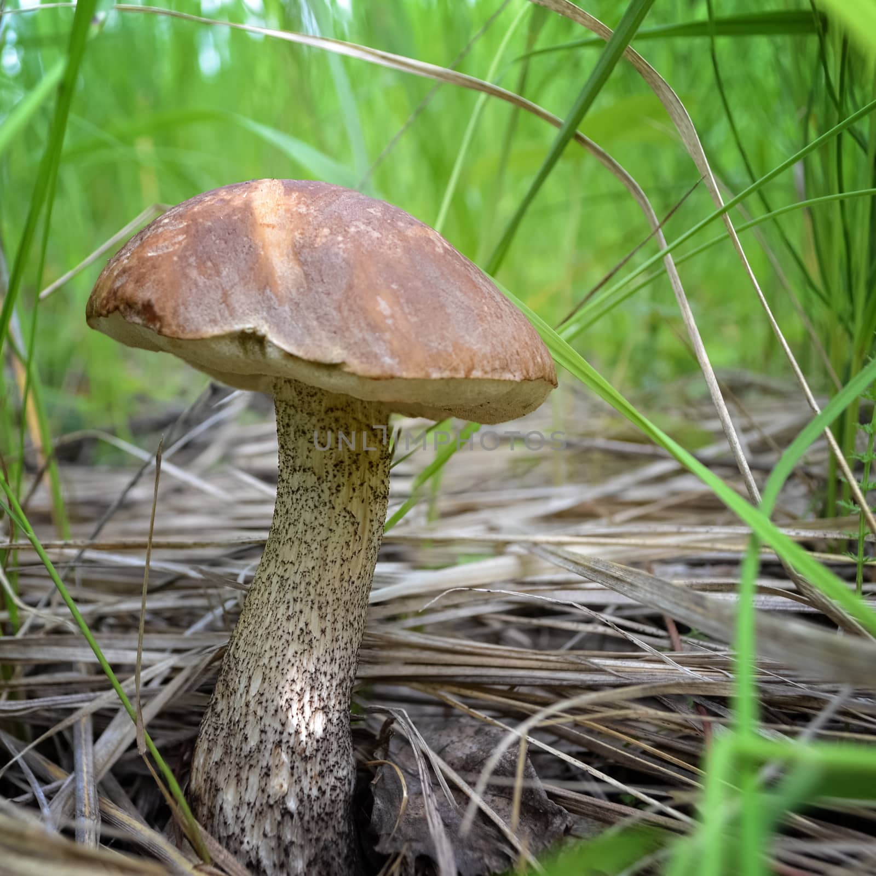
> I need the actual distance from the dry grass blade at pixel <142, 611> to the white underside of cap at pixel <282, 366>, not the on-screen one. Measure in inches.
2.6 in
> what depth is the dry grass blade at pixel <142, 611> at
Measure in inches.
7.5 in
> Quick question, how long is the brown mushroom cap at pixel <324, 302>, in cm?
9.1 cm
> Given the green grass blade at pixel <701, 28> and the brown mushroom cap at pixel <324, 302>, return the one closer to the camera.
the brown mushroom cap
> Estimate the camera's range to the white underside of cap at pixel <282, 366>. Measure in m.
0.172 m
